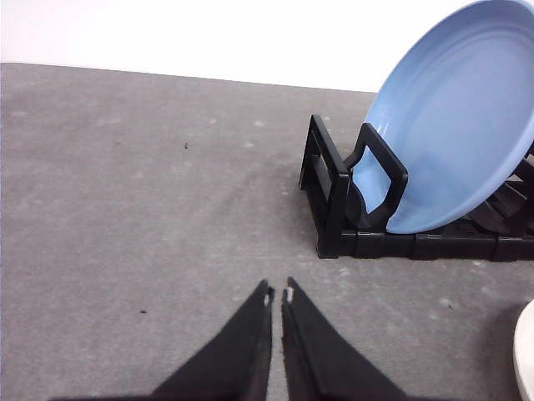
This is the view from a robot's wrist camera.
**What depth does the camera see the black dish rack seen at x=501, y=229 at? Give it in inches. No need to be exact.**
13 inches

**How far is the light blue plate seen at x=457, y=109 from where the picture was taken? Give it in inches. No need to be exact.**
13 inches

